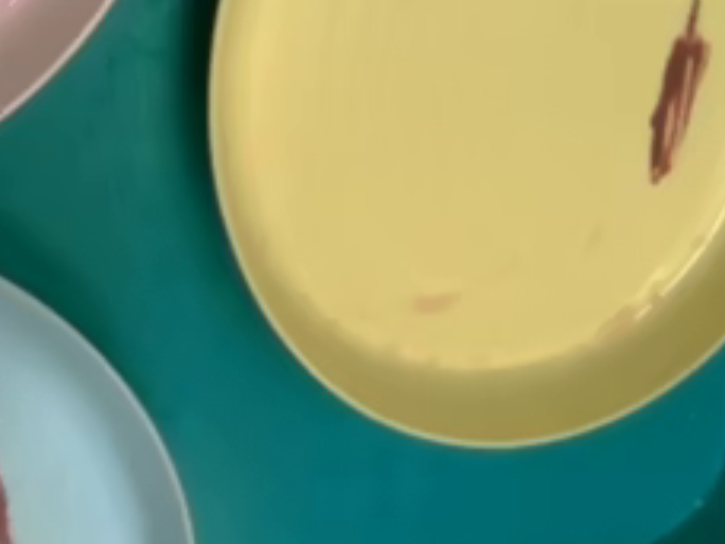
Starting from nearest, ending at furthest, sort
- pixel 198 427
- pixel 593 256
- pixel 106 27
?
1. pixel 106 27
2. pixel 198 427
3. pixel 593 256

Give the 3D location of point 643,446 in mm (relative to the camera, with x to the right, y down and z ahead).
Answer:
(90, 57, 333)

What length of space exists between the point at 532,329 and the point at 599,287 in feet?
0.08

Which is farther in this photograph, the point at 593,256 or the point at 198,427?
the point at 593,256

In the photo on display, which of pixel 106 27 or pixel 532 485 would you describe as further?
pixel 532 485

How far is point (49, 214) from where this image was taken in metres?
0.24

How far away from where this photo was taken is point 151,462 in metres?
0.24

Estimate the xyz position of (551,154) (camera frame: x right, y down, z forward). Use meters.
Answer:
(0.051, -0.031, 0.286)

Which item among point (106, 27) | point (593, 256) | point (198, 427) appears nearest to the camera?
point (106, 27)

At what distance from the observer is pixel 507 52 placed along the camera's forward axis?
0.895 feet

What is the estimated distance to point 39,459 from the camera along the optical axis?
240 millimetres

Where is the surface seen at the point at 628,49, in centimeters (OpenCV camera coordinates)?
(7.0, -5.9, 28.7)

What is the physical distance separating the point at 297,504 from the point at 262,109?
11.0cm

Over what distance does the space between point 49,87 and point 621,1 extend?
149 mm

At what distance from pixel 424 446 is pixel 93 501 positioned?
0.324ft

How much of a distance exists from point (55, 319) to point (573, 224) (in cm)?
14.7

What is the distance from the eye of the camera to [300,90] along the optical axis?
25.2 cm

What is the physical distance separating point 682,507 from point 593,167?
131mm

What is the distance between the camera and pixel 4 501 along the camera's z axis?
240 millimetres

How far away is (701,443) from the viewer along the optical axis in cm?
34.5

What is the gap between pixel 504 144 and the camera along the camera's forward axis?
10.99 inches

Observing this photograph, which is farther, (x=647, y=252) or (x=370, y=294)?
(x=647, y=252)

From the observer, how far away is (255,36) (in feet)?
0.79
